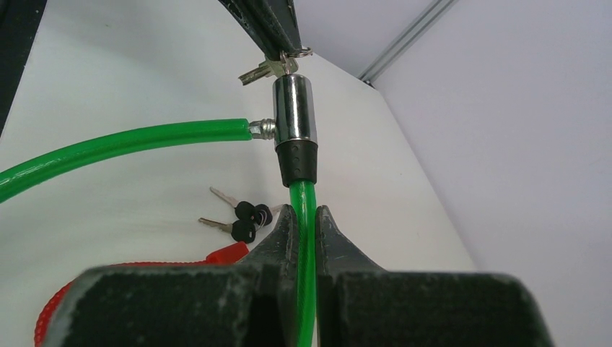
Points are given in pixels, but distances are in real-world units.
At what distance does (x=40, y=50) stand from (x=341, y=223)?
351 millimetres

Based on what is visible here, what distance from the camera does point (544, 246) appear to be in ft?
1.79

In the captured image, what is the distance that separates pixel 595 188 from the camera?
0.51 metres

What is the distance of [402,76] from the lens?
2.733 ft

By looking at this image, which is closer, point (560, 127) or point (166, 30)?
point (166, 30)

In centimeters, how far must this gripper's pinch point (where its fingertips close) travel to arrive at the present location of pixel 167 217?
15.7

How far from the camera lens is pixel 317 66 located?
675 millimetres

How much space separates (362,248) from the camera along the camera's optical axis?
0.40m

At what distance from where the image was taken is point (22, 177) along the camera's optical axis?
150 mm

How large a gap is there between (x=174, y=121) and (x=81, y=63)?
0.09m

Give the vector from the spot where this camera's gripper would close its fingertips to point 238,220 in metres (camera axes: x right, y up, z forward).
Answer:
(-0.065, -0.026, 0.143)

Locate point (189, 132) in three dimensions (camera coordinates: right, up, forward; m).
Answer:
(-0.063, 0.022, 0.164)

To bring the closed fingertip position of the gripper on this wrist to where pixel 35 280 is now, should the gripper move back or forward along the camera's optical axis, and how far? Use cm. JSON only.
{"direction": "forward", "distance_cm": 2.9}

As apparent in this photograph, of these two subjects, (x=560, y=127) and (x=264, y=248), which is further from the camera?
(x=560, y=127)

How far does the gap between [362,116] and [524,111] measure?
31.4 cm

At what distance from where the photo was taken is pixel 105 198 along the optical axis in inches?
9.06

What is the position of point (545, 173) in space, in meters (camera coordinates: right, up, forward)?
(0.432, 0.000, 0.562)

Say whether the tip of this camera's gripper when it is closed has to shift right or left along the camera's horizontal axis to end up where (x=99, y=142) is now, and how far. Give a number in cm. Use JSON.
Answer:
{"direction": "left", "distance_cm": 10.8}

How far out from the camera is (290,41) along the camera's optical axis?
0.16m

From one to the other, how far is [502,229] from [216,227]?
22.15 inches

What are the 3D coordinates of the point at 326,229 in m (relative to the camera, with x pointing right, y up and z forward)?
(0.006, -0.019, 0.108)

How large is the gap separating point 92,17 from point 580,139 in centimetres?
73.8

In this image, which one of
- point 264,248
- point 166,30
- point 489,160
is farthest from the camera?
point 489,160

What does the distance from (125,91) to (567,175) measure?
67.9cm

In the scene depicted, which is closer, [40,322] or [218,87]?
[40,322]

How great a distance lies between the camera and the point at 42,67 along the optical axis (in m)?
0.26

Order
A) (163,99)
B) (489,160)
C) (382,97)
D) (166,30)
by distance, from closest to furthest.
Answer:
(163,99) → (166,30) → (489,160) → (382,97)
